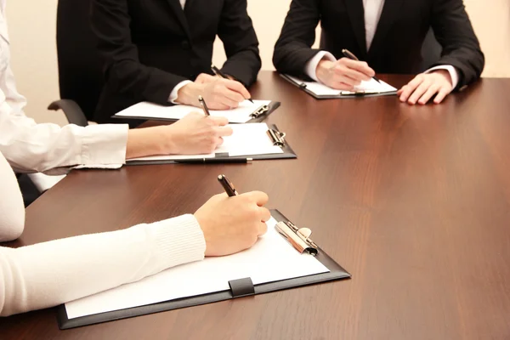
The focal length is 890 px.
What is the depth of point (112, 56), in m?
1.886
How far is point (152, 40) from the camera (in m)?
2.049
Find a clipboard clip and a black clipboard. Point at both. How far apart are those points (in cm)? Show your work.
Clipboard clip: at (297, 237), depth: about 108.9 cm
Black clipboard: at (215, 296), depth: about 98.9 cm
Offset across the image: about 11.2 cm
Depth offset = 108.9 - 98.9 = 10.0 cm
Distance = sqrt(offset across the image^2 + depth offset^2) = sqrt(11.2^2 + 10.0^2) = 15.0 cm
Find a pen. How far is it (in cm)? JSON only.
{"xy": [214, 161], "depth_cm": 137.2}
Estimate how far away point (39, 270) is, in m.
0.987
